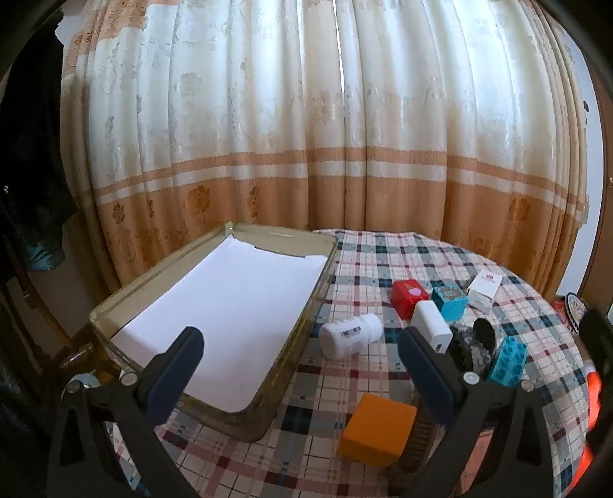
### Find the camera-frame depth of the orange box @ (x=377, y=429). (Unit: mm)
Somewhere near 108 millimeters.

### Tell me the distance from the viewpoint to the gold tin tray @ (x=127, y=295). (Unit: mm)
Around 210 millimeters.

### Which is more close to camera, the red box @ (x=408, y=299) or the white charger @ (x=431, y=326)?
The white charger, by the look of it.

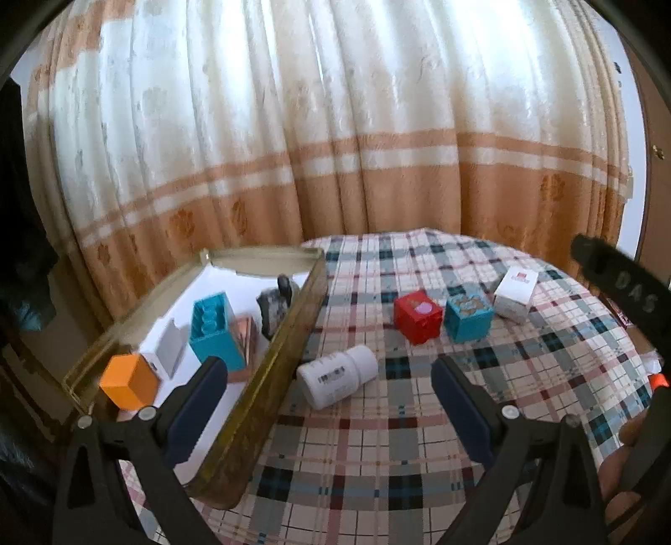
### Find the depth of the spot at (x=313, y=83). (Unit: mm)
Somewhere near 361 millimeters.

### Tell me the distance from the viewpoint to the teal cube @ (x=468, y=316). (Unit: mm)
Around 198 millimeters.

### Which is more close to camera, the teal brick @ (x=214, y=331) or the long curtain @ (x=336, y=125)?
The teal brick, by the look of it.

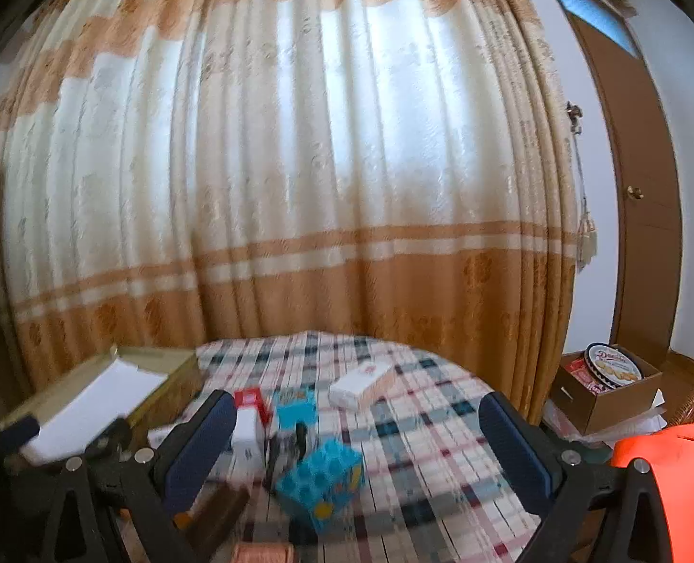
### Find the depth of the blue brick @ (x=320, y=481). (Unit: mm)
Somewhere near 161 millimeters.

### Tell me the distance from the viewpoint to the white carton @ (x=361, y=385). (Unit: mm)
Around 306 millimeters.

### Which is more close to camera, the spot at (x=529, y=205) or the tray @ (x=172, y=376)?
The tray @ (x=172, y=376), by the look of it.

